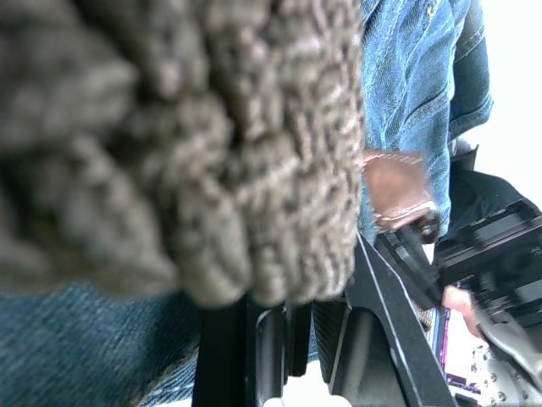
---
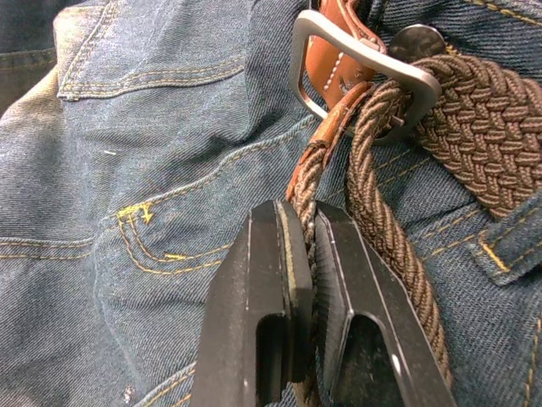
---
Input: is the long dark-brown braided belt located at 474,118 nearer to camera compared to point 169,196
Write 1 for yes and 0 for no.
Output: 1
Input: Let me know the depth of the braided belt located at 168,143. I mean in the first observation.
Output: Depth: 44 mm.
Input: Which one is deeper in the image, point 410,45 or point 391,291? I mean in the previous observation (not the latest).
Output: It would be point 410,45.
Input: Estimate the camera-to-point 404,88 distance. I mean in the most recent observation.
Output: Estimated at 83 mm.
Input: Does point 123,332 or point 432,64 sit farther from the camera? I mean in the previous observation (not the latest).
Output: point 432,64
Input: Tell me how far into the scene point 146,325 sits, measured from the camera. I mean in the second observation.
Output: The camera is 111 mm from point 146,325.
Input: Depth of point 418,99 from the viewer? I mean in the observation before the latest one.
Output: 241 mm.
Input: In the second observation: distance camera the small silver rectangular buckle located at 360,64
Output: I'd say 87 mm.
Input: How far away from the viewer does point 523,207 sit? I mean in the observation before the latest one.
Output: It's about 149 mm away.
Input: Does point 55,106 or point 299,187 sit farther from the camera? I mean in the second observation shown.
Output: My answer is point 55,106.
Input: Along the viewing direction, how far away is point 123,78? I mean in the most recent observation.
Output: That's 169 mm.
